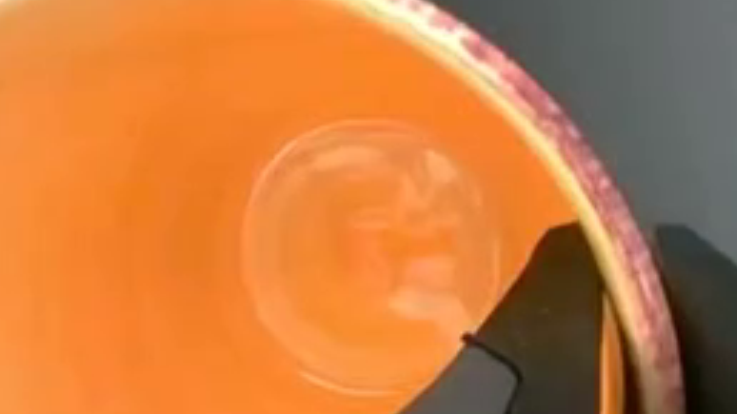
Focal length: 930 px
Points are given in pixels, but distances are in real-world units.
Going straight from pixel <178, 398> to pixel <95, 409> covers 1.2 centimeters.
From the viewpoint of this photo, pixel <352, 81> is 12.8 centimeters away.
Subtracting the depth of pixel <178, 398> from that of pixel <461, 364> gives -7.3 centimeters.
